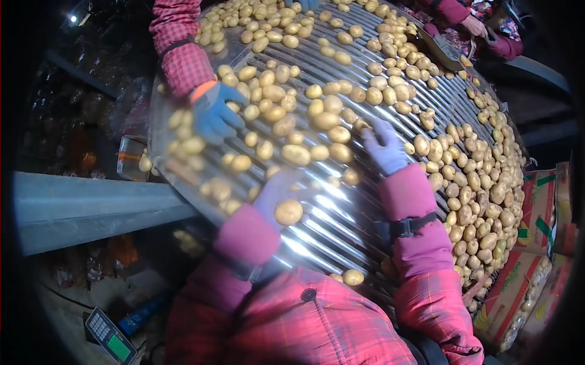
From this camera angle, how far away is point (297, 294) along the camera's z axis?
0.683 ft

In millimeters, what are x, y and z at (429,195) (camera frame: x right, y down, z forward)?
(220, 24, 260)

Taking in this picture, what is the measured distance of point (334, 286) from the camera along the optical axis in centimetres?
21.4

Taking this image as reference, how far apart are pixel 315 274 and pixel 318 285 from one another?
0.084 feet

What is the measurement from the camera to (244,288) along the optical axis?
0.893ft

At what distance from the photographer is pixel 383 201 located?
1.006 feet

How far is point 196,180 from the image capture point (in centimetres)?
38.2

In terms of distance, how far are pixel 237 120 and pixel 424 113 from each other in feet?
1.586

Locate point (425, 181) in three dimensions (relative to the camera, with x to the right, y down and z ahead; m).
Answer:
(0.209, 0.000, 0.260)

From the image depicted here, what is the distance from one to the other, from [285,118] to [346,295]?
0.353 m

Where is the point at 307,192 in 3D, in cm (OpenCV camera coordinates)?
(1.8, 2.4, 40.7)

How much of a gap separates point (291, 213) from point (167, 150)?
34.7cm

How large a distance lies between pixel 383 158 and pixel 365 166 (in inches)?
4.83

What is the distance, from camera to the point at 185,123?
0.401m

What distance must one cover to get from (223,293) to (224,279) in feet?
0.080

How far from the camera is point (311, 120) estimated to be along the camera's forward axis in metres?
0.408

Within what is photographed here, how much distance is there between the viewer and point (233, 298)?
25.1 cm

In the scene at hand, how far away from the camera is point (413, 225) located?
26.6cm
